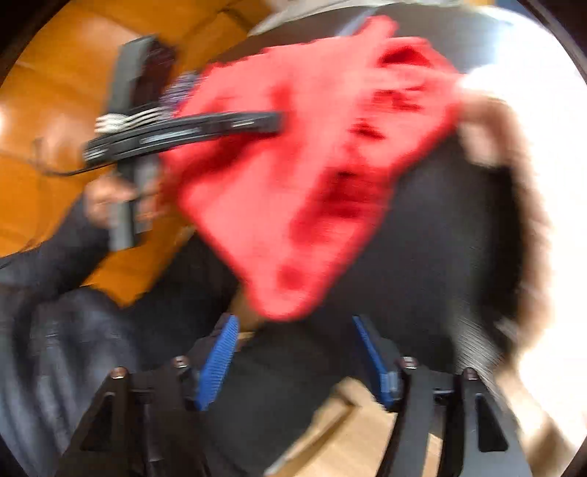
<question>What's the depth of the surface at (182,86) in this frame? I need it in inches.</question>
<answer>17.3</answer>
<question>Distance of the surface at (401,291) from the lens? I need it in inches.</question>
<answer>4.9</answer>
<question>Distance of the surface at (180,372) from camera < 1 inch?</question>
<answer>No</answer>
<question>Given the surface at (382,139) and the surface at (473,346), return the one farther from the camera.</question>
<answer>surface at (382,139)</answer>
<question>How far is the surface at (440,119) from me, looking through this camera? I need it in inches.</question>
<answer>4.5</answer>
<question>Next, the distance between the surface at (182,86) and the surface at (382,139). I need it in inches.</question>
<answer>24.2</answer>
